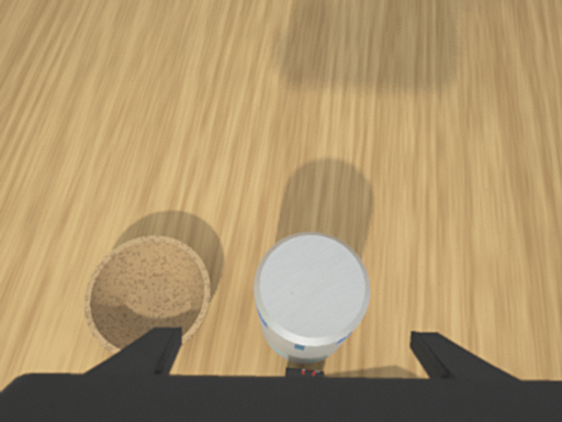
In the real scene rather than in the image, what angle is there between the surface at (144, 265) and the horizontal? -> 58°
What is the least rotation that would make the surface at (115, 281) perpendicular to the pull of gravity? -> 62°
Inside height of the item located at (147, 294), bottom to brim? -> 3.5 cm
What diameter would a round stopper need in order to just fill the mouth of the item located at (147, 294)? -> 8.9 cm
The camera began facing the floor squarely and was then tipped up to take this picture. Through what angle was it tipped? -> 24°
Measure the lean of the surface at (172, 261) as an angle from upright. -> 30°
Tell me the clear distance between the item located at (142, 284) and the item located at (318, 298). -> 3.8 cm
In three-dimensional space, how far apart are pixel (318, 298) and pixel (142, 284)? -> 18.3 cm
